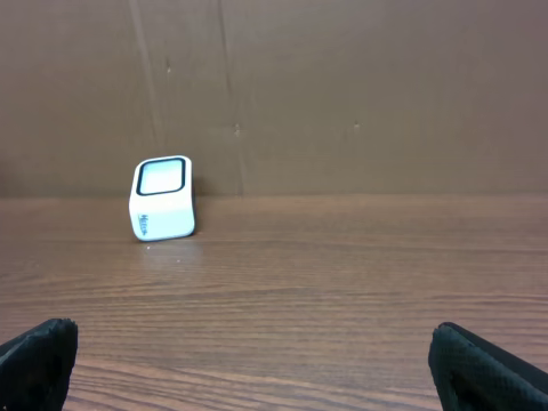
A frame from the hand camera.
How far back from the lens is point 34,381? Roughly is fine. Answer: The camera sees point 34,381 at a depth of 0.08 meters.
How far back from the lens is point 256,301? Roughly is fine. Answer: The camera sees point 256,301 at a depth of 0.40 meters.
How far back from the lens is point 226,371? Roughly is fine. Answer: The camera sees point 226,371 at a depth of 0.31 meters.
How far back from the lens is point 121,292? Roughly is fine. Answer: The camera sees point 121,292 at a depth of 0.42 meters.
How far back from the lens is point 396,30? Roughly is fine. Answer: The camera sees point 396,30 at a depth of 0.51 meters.
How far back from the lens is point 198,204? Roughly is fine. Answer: The camera sees point 198,204 at a depth of 0.64 meters.
